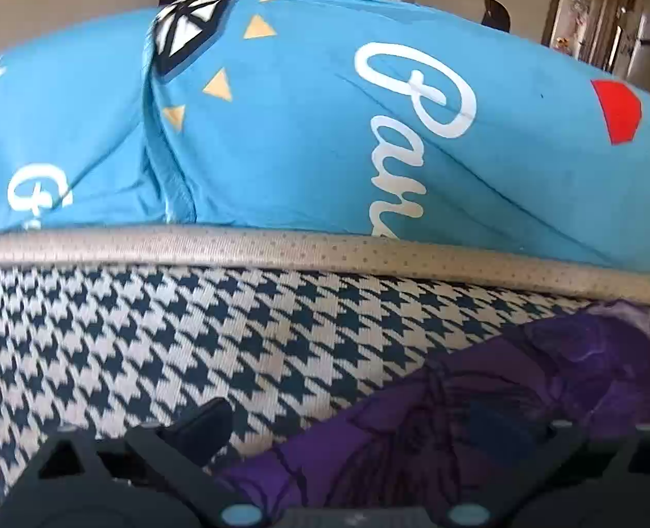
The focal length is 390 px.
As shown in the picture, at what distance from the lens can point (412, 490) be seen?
12.9 cm

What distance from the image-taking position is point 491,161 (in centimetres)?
24.4

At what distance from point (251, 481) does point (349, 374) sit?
75 millimetres

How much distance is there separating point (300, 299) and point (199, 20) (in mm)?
203

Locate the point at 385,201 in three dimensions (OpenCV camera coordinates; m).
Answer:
(0.041, -0.043, 0.258)

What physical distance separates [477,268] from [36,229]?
0.35 metres

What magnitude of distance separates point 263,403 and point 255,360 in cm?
2.5

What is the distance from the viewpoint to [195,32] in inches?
8.53

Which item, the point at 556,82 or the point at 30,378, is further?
the point at 556,82

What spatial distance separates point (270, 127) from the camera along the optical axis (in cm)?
23.8

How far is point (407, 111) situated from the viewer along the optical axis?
9.19 inches

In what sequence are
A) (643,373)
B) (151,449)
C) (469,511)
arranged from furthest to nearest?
1. (643,373)
2. (151,449)
3. (469,511)

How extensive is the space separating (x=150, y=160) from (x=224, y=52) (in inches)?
3.43

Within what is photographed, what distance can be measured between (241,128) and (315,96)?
51 mm

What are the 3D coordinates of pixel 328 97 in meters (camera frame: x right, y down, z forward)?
(0.001, -0.107, 0.231)

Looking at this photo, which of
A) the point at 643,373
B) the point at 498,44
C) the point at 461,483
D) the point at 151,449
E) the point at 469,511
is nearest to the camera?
the point at 469,511

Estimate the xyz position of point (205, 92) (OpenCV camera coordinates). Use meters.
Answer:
(-0.079, -0.114, 0.228)

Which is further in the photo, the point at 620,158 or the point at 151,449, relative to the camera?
the point at 620,158

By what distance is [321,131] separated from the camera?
0.784 ft

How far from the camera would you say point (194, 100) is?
9.04 inches

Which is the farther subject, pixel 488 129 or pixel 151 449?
pixel 488 129

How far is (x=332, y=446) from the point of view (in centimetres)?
13.9

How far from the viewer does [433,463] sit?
0.13 m
